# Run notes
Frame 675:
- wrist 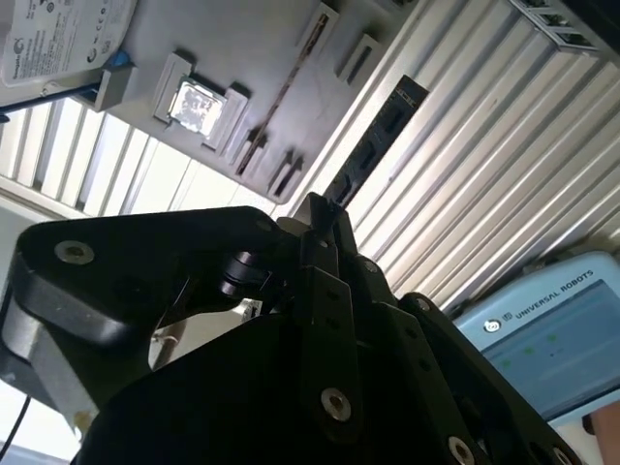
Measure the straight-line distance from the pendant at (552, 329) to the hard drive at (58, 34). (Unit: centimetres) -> about 47.8 centimetres
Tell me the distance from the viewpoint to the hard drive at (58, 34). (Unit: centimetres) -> about 20.8 centimetres
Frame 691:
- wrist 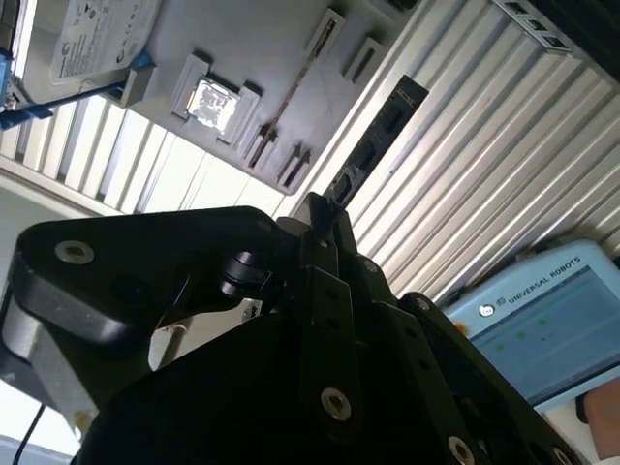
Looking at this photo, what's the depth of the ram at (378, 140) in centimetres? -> about 13.4 centimetres
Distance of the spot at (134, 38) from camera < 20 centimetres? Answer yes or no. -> no
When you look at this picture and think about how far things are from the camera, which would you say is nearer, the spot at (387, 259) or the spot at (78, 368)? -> the spot at (78, 368)
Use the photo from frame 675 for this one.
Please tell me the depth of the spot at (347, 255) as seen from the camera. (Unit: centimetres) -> about 12.9 centimetres
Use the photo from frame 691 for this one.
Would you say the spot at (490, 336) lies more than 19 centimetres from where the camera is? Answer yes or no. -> yes
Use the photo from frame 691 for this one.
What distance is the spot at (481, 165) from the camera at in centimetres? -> about 36.5 centimetres
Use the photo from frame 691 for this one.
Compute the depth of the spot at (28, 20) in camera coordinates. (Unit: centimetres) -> about 17.8 centimetres
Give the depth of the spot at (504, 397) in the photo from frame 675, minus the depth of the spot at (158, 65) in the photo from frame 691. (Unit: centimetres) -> -23.2 centimetres
